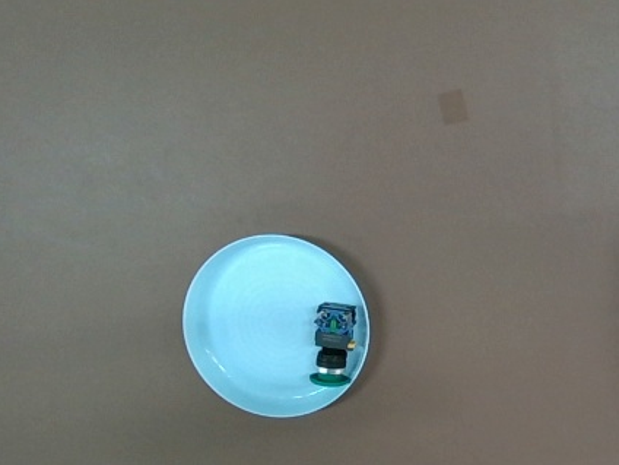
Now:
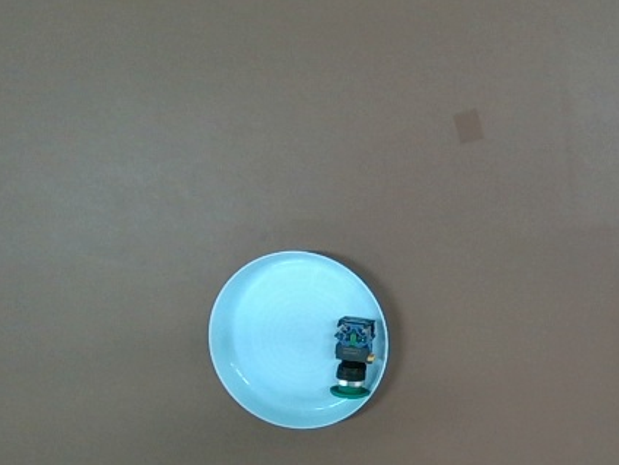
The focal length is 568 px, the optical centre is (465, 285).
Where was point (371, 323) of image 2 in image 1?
[352, 309]
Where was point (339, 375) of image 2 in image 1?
[319, 362]
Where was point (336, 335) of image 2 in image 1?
[316, 321]
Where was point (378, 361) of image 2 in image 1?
[359, 348]
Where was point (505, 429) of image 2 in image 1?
[489, 417]
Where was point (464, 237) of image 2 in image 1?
[448, 221]
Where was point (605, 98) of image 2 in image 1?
[593, 80]
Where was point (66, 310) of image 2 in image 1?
[32, 295]
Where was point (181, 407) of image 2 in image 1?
[155, 395]
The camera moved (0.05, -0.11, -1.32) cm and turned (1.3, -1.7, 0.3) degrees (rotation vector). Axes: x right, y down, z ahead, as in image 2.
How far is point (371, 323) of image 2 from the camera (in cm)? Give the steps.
In image 1: (352, 309)
Lens distortion: small
With the camera's turn undone = (352, 309) rotated by (-1.3, 1.7, -0.3) degrees = (369, 322)
Disparity in x = 369 − 371 = -2 px, too small to triangulate
Estimated depth ≈ 56.7 cm
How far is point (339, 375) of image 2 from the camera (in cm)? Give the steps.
In image 1: (319, 362)
Lens distortion: small
With the camera's turn undone = (319, 362) rotated by (-1.3, 1.7, -0.3) degrees = (337, 375)
Disparity in x = 337 − 339 = -2 px, too small to triangulate
Estimated depth ≈ 56.2 cm
